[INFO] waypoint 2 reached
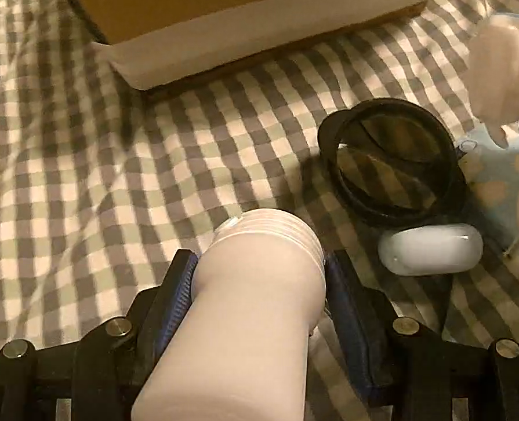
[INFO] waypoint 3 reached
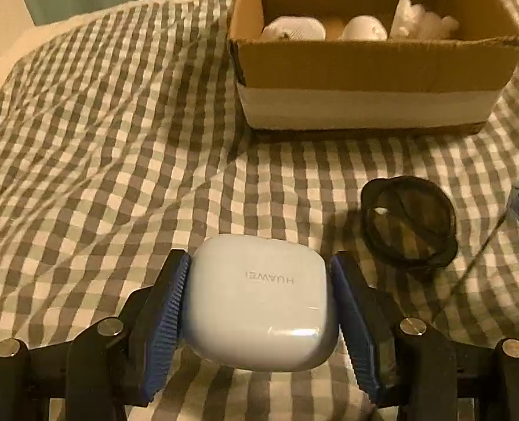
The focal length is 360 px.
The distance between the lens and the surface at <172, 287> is 10.1 cm.
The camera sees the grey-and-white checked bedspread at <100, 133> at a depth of 30.2 cm.
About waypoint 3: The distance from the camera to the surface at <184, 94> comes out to 32.5 cm.
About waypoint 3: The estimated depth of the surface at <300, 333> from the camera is 9.9 cm.
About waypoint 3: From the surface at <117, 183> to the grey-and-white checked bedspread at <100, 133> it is 8.7 cm.
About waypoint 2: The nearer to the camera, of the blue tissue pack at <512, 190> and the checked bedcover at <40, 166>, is the blue tissue pack.
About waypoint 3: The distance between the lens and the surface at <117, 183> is 24.7 cm.
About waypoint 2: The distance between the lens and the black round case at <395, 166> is 17.7 cm.
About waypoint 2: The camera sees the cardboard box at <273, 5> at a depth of 15.9 cm.
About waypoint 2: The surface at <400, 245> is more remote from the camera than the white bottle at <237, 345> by 8.2 cm.
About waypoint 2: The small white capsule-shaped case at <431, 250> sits 15.0 cm from the camera.
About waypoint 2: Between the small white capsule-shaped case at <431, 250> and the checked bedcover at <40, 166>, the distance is 23.6 cm.
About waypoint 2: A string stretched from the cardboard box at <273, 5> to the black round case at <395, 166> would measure 10.6 cm.
